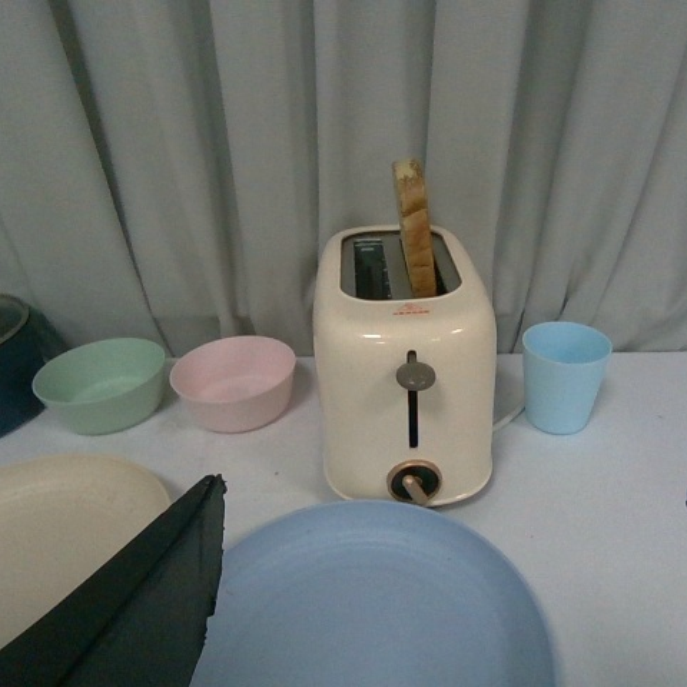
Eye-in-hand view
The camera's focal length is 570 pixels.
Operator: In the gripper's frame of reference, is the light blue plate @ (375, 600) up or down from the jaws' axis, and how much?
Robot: It's 250 mm down in the gripper's frame.
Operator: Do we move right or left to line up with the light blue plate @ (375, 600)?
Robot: Pretty sure it's left.
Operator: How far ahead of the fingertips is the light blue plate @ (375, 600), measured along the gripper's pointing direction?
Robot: 158 mm forward.
